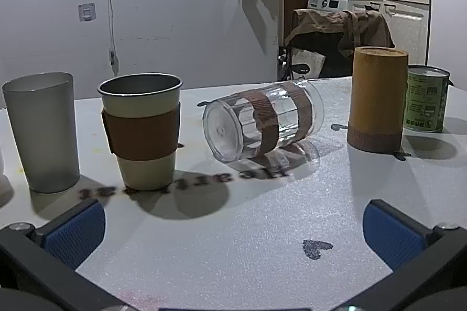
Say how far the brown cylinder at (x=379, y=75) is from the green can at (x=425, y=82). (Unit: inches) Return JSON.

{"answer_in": 4.3}

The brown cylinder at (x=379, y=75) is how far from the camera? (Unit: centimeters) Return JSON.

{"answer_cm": 41.8}

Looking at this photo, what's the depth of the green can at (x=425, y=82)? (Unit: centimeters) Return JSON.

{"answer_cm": 47.8}

